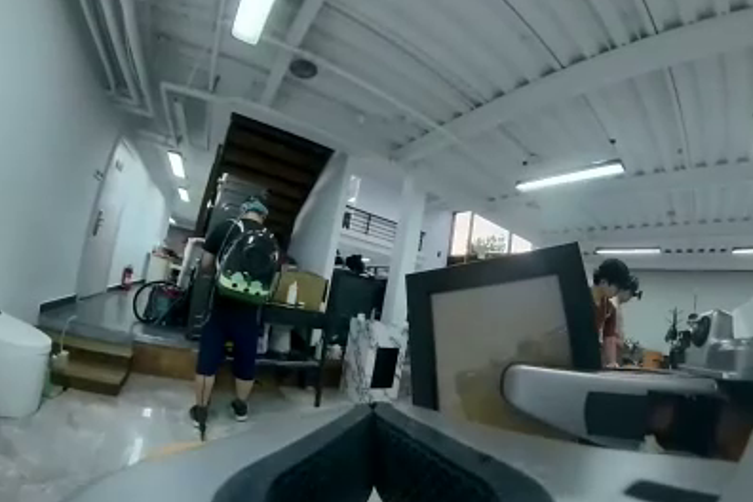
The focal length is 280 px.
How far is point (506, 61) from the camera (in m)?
1.70
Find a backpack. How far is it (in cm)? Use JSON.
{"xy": [250, 263], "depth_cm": 155.3}
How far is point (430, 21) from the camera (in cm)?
151.7
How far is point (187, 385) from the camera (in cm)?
205.2
